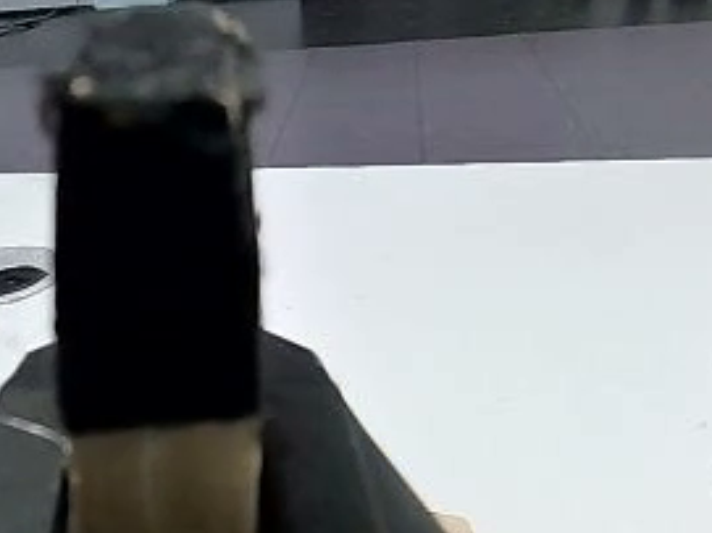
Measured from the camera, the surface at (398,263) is 32.4 cm away.
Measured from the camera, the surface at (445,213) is 36.5 cm away.
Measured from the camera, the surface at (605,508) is 20.9 cm away.
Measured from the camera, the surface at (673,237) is 34.1 cm away.
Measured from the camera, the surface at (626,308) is 29.4 cm away.
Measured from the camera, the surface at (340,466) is 6.8 cm away.
